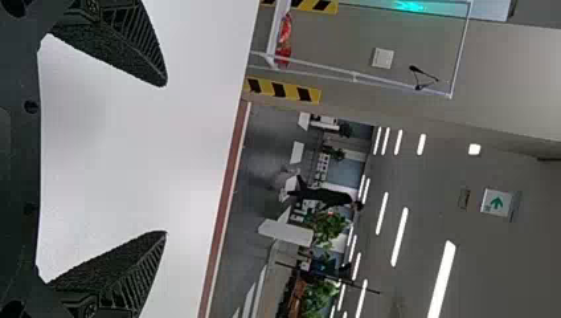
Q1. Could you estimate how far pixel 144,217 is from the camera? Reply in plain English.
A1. The depth of pixel 144,217 is 32.6 centimeters.

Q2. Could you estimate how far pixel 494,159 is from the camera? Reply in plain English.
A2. The depth of pixel 494,159 is 311.8 centimeters.

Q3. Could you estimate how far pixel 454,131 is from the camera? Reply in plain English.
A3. The depth of pixel 454,131 is 212.1 centimeters.

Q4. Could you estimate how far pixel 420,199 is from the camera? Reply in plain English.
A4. The depth of pixel 420,199 is 531.9 centimeters.

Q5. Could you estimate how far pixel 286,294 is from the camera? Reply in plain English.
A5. The depth of pixel 286,294 is 1094.4 centimeters.

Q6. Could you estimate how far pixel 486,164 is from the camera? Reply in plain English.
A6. The depth of pixel 486,164 is 325.5 centimeters.

